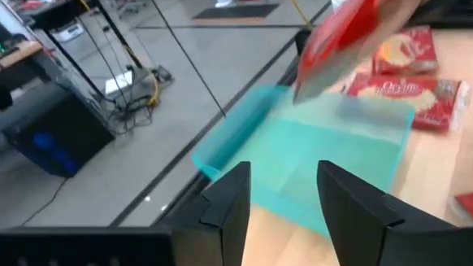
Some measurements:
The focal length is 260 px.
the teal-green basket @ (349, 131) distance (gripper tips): 32.8 cm
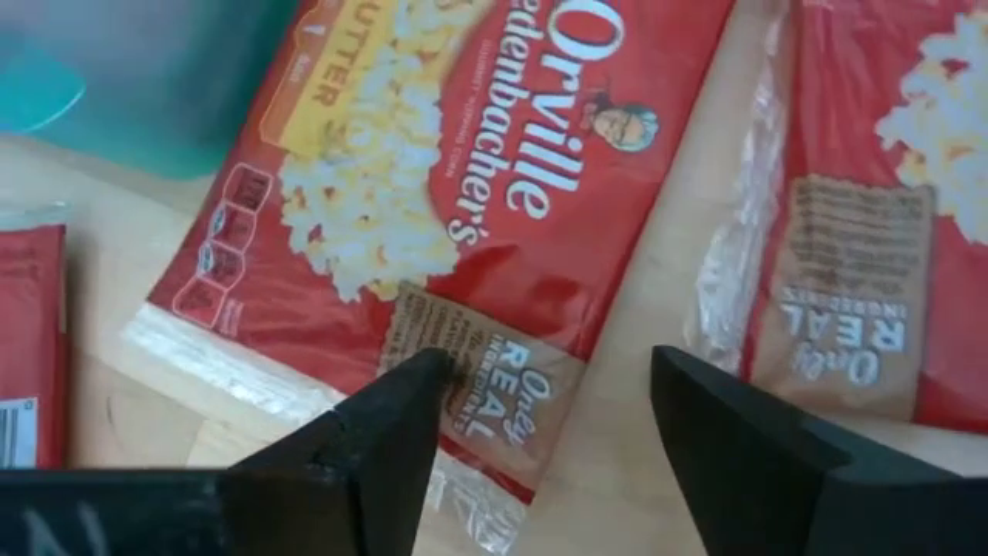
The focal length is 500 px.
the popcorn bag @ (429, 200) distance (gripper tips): 4.4 cm
